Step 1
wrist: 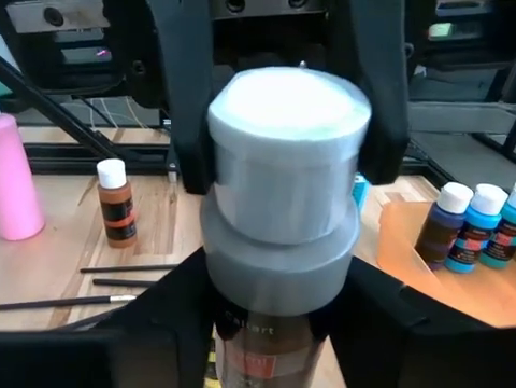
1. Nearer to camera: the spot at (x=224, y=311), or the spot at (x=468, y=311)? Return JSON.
{"value": "spot at (x=224, y=311)"}
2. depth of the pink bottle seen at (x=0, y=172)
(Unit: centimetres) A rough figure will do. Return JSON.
{"value_cm": 34}
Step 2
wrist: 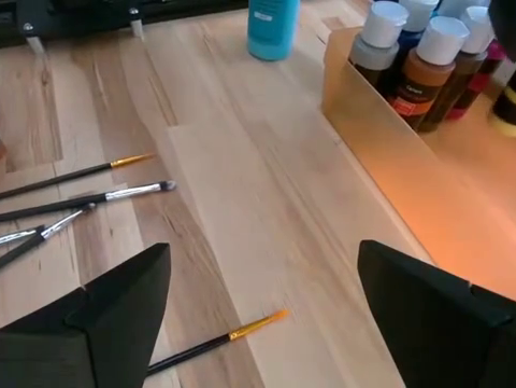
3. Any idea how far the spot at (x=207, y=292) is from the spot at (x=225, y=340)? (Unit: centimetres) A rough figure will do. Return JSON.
{"value_cm": 3}
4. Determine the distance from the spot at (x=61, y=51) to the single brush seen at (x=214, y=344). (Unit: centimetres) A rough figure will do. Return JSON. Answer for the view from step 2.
{"value_cm": 34}
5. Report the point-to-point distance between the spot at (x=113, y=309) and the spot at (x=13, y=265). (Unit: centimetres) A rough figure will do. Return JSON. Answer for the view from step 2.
{"value_cm": 21}
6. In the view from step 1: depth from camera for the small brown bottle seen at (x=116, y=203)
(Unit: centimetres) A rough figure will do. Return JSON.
{"value_cm": 36}
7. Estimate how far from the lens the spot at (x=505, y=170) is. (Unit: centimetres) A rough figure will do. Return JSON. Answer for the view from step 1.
{"value_cm": 264}
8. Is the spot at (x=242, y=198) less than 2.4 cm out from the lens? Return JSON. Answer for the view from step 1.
{"value": false}
